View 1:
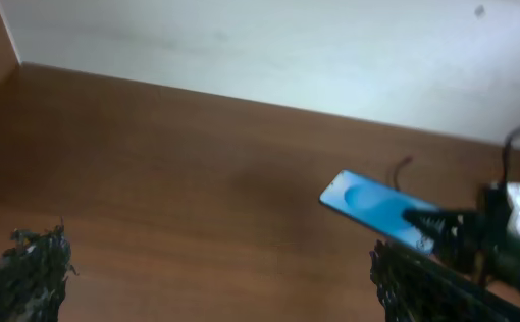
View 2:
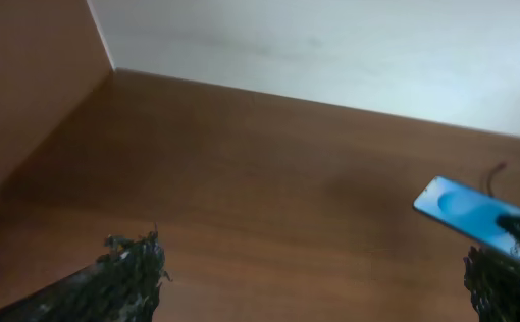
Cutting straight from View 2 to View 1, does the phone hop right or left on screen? left
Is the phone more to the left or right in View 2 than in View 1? right
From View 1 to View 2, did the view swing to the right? no
